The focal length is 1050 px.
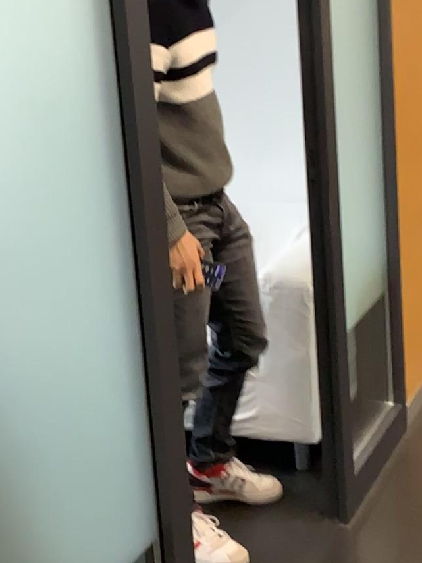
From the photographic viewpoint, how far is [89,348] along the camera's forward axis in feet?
5.84

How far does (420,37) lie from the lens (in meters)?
3.67

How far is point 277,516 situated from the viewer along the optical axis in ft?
9.96

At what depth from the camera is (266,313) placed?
3306mm

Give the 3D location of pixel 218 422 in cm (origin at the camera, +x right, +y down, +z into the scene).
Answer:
(2, 41, 309)

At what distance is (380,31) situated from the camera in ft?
10.7

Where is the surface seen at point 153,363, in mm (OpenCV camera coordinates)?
(-107, 153, 1998)

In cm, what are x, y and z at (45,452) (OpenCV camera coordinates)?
(-26, 27, 168)

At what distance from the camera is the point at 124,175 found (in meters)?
1.83

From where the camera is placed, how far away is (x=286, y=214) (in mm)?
3935

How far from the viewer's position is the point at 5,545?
1.60 m

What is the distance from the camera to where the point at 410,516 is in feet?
9.75
